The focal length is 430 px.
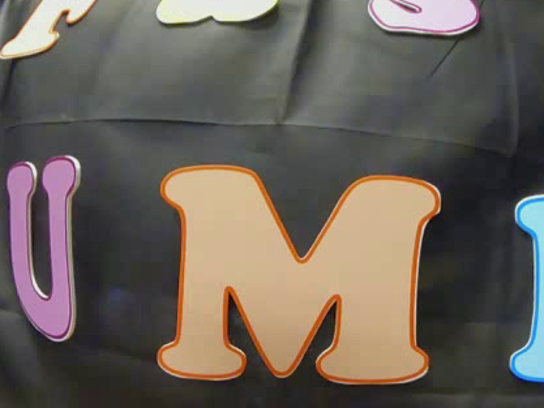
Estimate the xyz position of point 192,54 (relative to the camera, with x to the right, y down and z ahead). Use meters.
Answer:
(-0.137, -0.276, 0.636)

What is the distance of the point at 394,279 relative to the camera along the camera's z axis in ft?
1.62

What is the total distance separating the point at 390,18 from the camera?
59.7cm

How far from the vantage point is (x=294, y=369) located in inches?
19.63

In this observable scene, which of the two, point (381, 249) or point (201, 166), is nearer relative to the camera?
point (381, 249)

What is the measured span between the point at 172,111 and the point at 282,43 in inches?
8.04

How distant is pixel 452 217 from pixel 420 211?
1.73 inches

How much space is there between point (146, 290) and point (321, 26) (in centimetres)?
52.1

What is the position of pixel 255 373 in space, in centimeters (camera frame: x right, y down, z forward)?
(-3.0, 25.1, 51.0)

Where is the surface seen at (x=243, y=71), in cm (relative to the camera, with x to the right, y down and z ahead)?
(-5.0, -23.1, 61.2)

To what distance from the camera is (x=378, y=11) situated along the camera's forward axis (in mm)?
606

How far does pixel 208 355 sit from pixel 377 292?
244mm

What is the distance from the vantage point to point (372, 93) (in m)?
0.56

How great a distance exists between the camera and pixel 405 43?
1.901ft

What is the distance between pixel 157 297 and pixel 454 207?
0.42 m

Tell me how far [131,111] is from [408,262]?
48.9cm

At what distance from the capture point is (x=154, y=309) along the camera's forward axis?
21.42 inches

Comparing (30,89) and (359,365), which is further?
(30,89)

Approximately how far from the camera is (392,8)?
23.78 inches

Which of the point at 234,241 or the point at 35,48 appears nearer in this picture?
the point at 234,241

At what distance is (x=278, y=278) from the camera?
1.671 ft
